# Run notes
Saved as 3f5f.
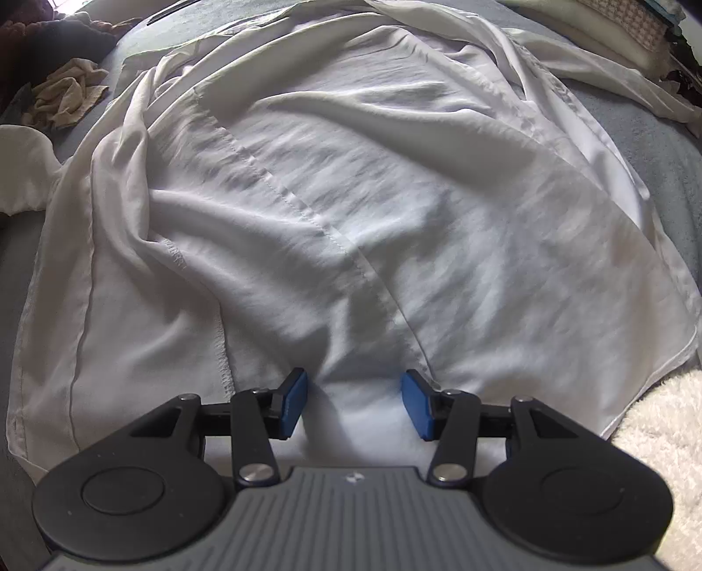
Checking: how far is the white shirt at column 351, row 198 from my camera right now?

roughly 17.8 centimeters

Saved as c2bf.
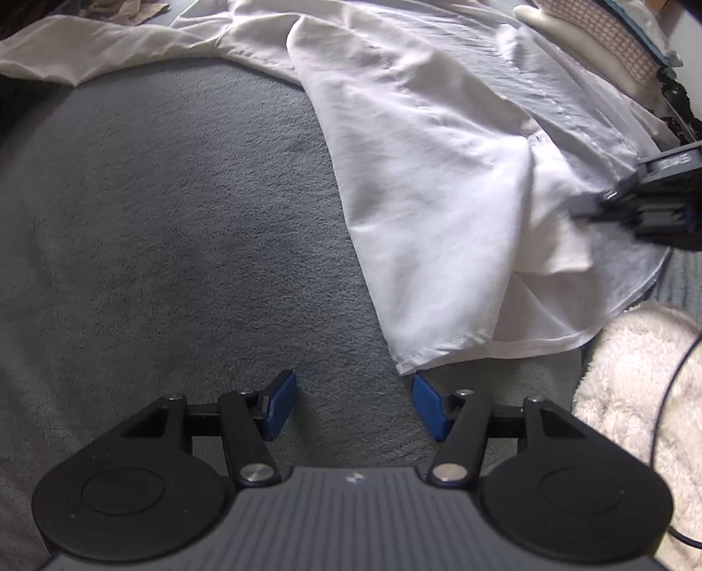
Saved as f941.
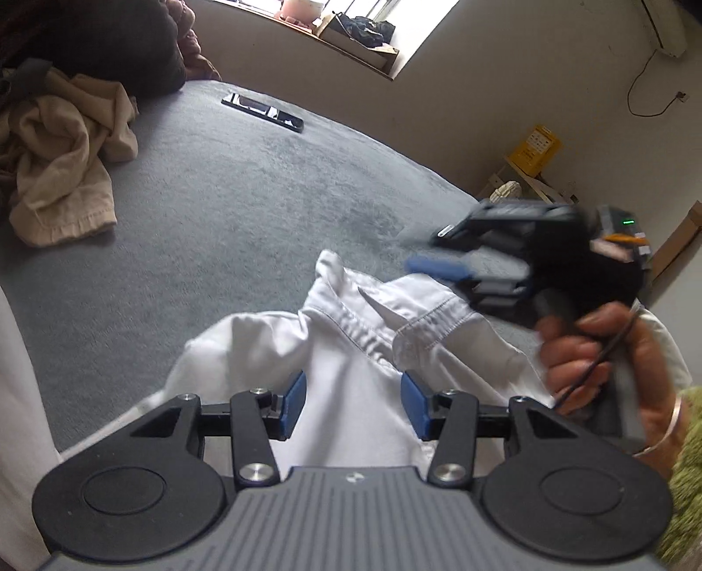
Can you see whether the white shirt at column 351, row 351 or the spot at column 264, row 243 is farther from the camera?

the spot at column 264, row 243

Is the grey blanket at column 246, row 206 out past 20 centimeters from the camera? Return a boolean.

true

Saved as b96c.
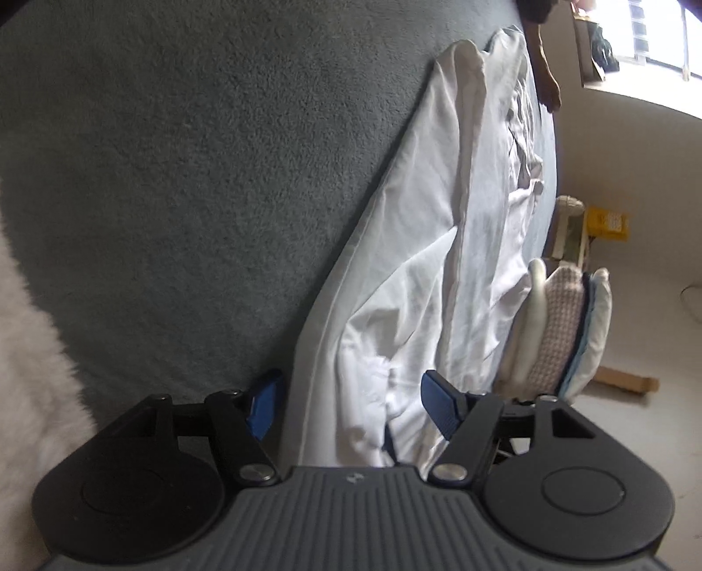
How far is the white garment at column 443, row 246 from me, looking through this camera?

roughly 23.3 centimeters

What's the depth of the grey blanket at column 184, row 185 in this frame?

roughly 9.4 centimeters

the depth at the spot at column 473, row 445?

roughly 6.9 centimeters

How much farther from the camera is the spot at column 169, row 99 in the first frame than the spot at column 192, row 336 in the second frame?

6.2 centimeters

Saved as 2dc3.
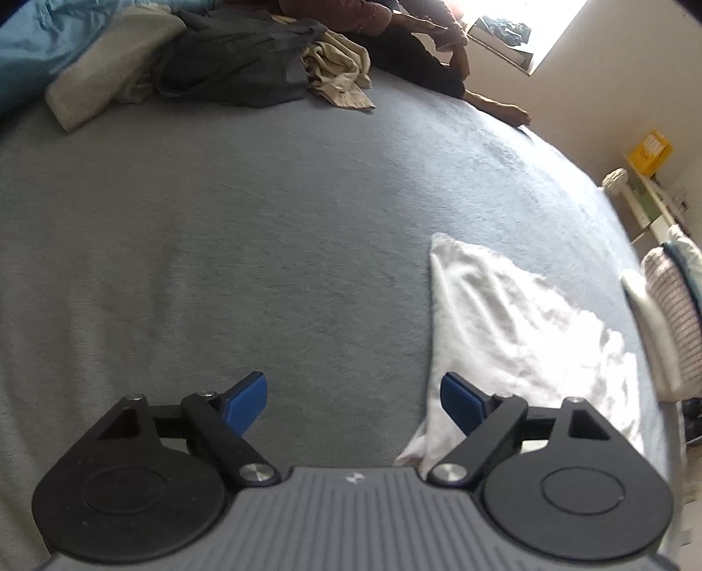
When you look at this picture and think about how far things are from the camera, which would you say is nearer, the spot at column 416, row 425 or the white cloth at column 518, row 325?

the spot at column 416, row 425

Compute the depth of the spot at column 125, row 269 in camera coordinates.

roughly 19.9 centimeters

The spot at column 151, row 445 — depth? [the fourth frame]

roughly 6.1 centimeters

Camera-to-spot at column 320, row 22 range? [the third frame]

roughly 103.7 centimeters

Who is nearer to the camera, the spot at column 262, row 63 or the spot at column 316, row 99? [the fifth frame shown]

the spot at column 262, row 63

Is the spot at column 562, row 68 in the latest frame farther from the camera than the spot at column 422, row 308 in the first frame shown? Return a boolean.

true

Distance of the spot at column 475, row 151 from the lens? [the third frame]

roughly 138.2 centimeters

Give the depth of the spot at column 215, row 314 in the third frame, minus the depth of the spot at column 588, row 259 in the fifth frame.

-27.3 centimeters

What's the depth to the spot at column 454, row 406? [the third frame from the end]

roughly 9.3 centimeters

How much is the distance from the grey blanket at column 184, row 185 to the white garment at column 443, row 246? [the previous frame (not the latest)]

roughly 18.5 centimeters

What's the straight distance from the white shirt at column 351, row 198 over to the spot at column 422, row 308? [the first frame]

roughly 7.3 centimeters

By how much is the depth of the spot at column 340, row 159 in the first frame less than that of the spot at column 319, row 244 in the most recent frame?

8.5 centimeters

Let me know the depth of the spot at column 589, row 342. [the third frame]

roughly 17.5 centimeters

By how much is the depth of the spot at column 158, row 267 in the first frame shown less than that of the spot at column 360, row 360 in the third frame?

7.0 centimeters

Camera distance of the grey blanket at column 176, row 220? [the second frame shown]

roughly 17.8 centimeters

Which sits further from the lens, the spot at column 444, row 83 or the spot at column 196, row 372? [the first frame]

the spot at column 444, row 83

